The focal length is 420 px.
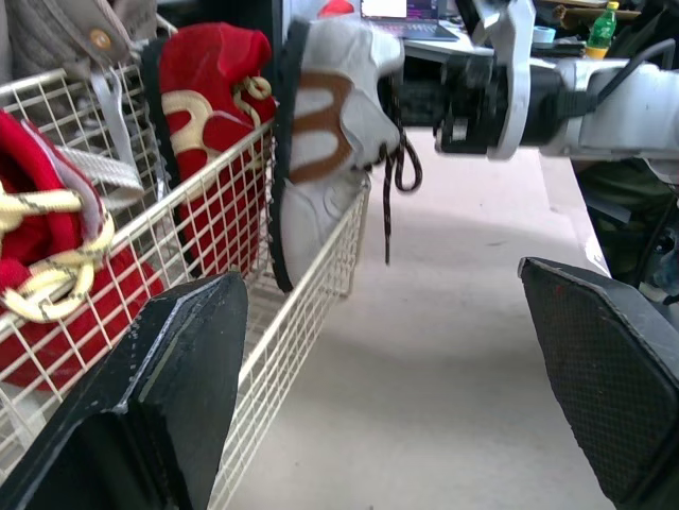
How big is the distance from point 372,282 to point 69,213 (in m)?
0.259

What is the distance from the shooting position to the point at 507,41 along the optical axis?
226 mm

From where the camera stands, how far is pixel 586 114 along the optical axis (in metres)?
0.235

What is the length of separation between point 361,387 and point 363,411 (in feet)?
0.059

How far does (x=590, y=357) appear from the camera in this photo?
73 millimetres

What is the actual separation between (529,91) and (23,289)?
0.816ft

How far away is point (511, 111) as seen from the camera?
8.96 inches

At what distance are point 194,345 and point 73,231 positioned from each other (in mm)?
96

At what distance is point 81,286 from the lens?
0.140 meters

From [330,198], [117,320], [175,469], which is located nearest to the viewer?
[175,469]

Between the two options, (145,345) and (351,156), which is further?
(351,156)

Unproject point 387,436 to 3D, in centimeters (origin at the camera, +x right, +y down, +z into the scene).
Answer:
(2.8, 11.1, 24.9)

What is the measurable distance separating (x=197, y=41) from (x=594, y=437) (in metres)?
0.251

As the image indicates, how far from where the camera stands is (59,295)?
0.140m

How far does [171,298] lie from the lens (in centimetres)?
7.5

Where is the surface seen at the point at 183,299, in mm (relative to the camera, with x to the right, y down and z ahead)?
(-28, 9, 75)

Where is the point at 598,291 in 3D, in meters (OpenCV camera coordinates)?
(0.045, 0.007, 0.072)

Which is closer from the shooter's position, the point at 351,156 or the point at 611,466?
the point at 611,466

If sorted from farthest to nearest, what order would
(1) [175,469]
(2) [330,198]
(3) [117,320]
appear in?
(2) [330,198]
(3) [117,320]
(1) [175,469]

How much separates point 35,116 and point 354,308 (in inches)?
9.30

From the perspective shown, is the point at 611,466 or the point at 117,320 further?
the point at 117,320

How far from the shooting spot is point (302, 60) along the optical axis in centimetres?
22.1

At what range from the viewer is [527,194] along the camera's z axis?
50.3cm
